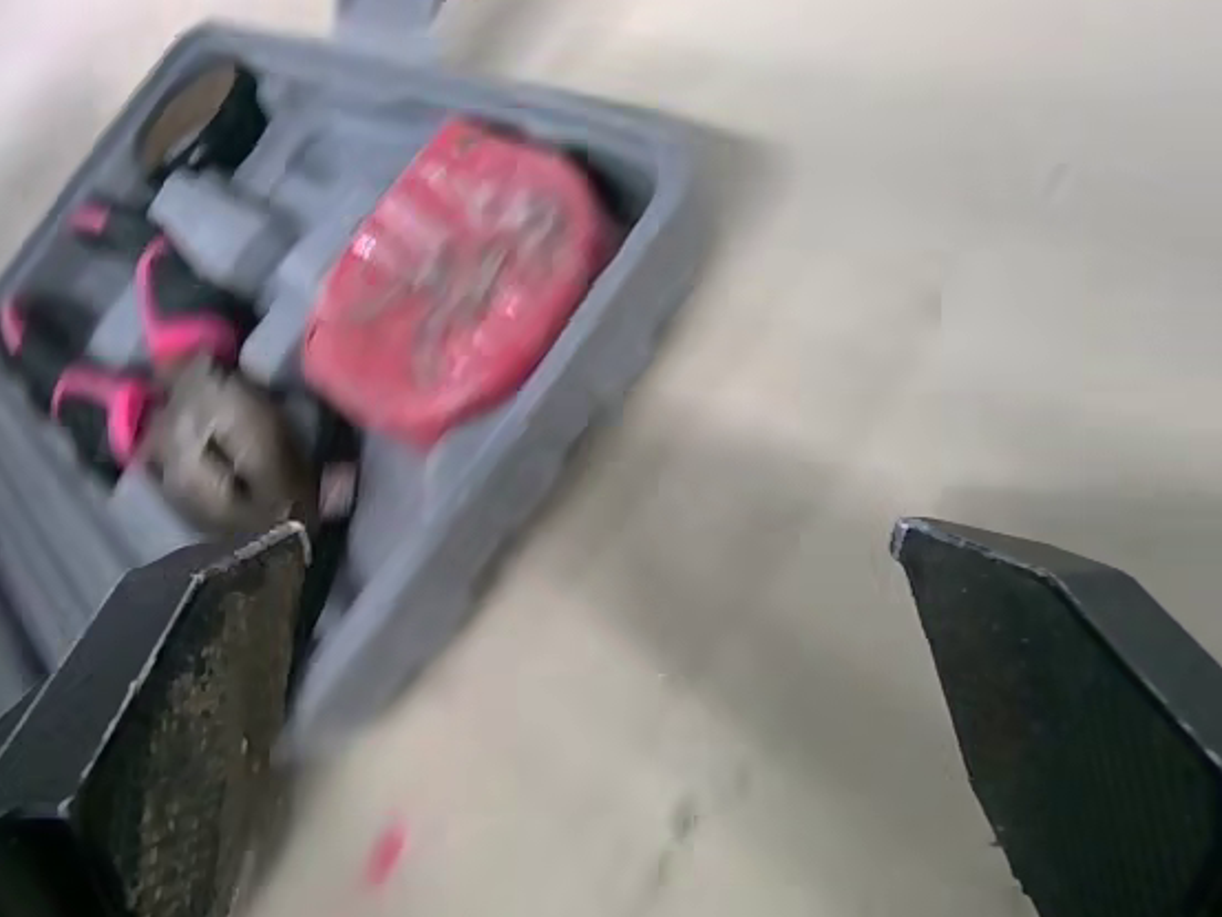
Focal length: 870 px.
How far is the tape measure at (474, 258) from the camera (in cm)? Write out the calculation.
Physical size ≈ 6.0 cm
Edge pixels: (361, 424), (550, 149)
Size in the image = √((550 - 361)² + (424 - 149)²) = 334 px
Distance = focal length · physical size / size in the image = 870 · 6.0 / 334 = 15.6 cm
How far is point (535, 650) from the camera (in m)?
0.139
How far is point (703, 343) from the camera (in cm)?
14.8
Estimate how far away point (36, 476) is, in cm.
20.6
